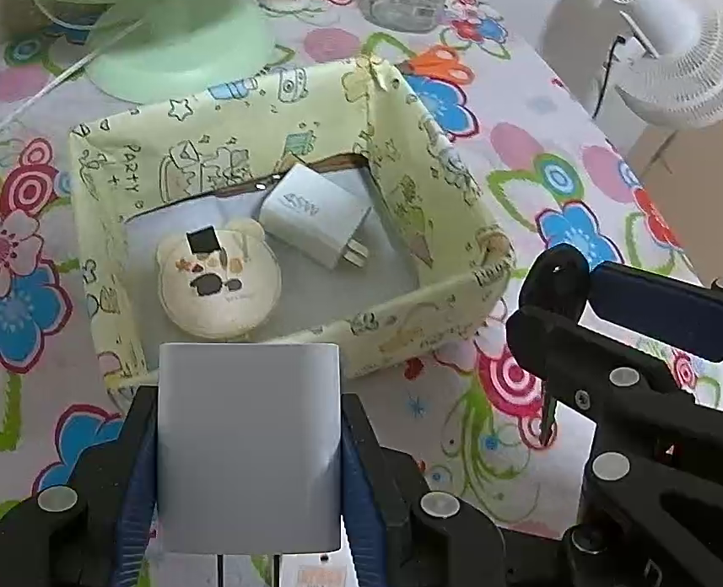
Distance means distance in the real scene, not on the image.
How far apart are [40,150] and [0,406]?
0.206 m

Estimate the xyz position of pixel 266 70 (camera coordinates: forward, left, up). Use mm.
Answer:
(412, 76, 192)

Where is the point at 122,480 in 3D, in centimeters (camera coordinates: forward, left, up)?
(7.8, 3.9, -3.3)

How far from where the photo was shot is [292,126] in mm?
304

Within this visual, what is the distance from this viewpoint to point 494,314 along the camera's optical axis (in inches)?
13.70

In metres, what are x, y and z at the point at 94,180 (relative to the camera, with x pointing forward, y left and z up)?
(0.243, 0.139, 0.061)

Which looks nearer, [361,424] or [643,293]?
[361,424]

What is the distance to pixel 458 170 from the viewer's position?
267 mm

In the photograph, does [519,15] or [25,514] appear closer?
[25,514]

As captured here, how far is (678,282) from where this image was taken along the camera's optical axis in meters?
0.134

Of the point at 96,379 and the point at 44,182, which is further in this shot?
the point at 44,182

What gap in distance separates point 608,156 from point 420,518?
1.529 ft

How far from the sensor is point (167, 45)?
0.376 m

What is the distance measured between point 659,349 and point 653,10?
0.505 meters

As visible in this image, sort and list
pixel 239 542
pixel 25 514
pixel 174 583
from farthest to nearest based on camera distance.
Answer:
1. pixel 174 583
2. pixel 239 542
3. pixel 25 514

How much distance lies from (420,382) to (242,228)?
14.6 centimetres

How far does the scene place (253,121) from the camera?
28.6 cm

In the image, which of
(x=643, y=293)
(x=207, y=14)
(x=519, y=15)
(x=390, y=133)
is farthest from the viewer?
(x=519, y=15)

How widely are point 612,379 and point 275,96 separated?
0.241m

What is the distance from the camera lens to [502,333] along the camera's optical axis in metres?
0.343

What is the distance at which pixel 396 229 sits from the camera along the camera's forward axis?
1.149 feet

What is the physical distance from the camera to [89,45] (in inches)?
14.77

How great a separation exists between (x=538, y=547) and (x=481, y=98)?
1.424 ft
